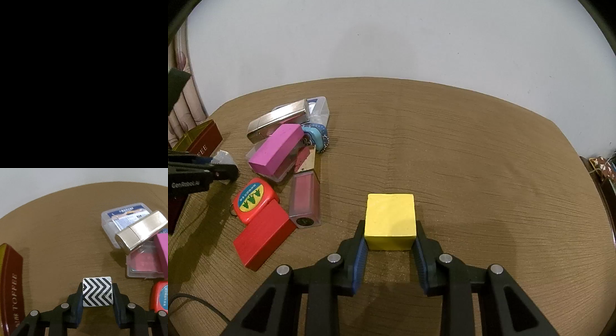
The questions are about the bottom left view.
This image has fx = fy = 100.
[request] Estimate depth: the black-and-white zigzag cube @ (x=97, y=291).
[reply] I'd estimate 10.0 centimeters.
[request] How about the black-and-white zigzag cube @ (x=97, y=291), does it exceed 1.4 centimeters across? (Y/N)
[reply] Y
